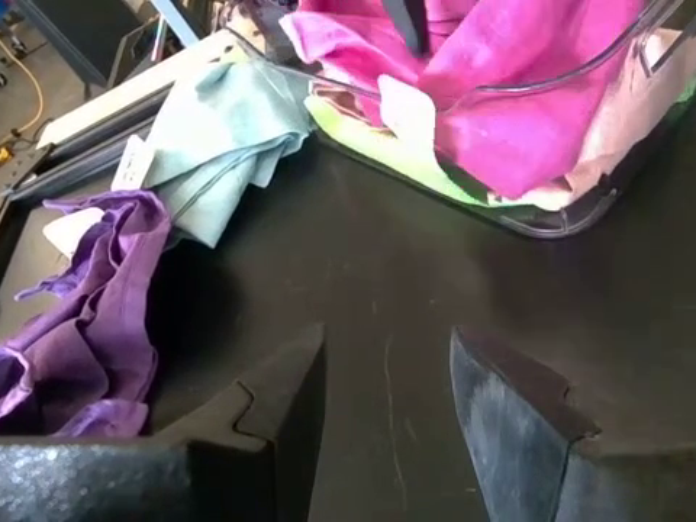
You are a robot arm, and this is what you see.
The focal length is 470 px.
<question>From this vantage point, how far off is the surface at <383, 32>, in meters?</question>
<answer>0.234 m.</answer>
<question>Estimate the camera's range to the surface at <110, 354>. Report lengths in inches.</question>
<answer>10.9 in.</answer>
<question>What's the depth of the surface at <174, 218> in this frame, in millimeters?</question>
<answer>340 mm.</answer>
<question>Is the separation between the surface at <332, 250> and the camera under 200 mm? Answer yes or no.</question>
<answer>No.</answer>
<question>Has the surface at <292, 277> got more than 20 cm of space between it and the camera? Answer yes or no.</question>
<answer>Yes.</answer>
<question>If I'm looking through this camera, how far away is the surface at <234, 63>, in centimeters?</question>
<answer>36.2 cm.</answer>
